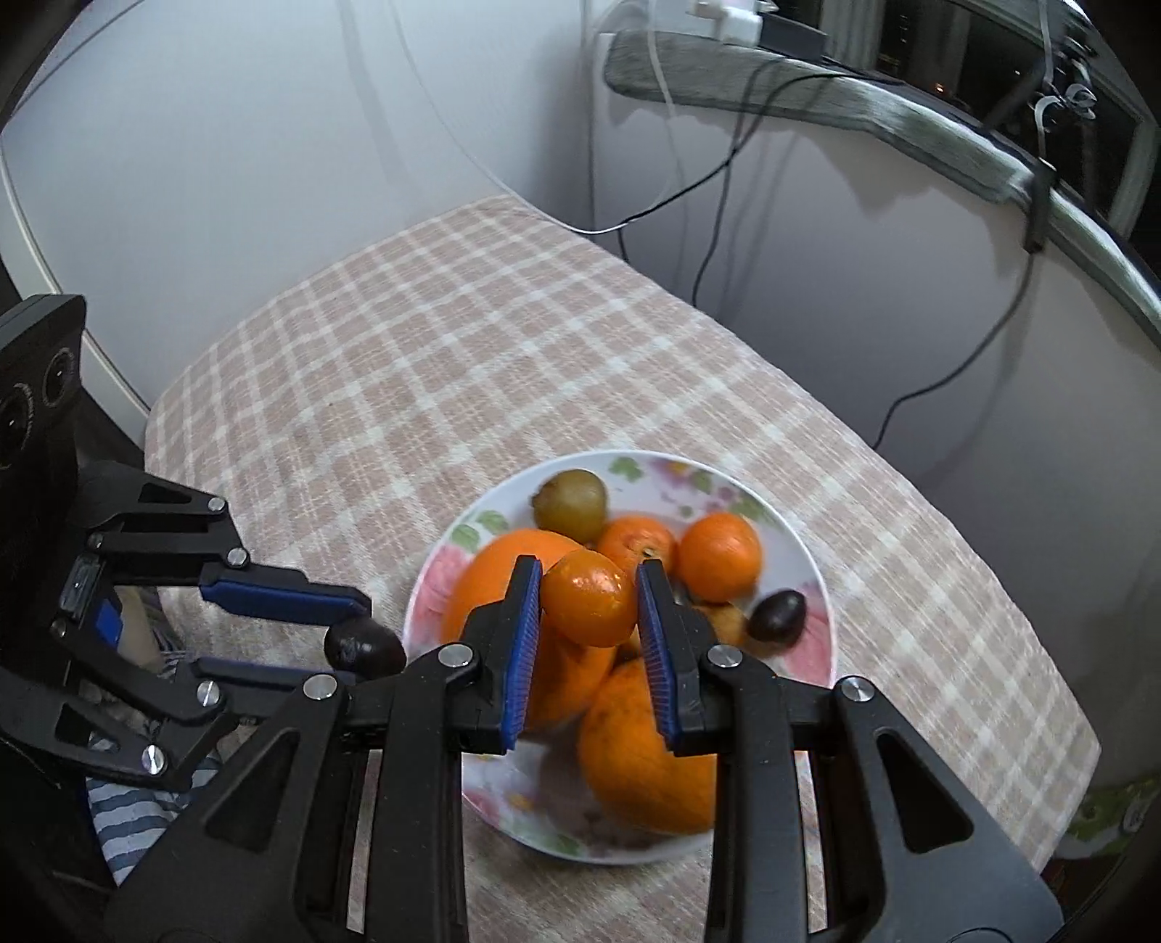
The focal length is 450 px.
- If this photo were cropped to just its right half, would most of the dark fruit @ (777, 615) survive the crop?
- Yes
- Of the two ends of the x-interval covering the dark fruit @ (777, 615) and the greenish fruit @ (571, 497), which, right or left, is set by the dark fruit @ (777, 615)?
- Right
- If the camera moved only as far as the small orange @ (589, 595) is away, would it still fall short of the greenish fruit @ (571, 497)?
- Yes
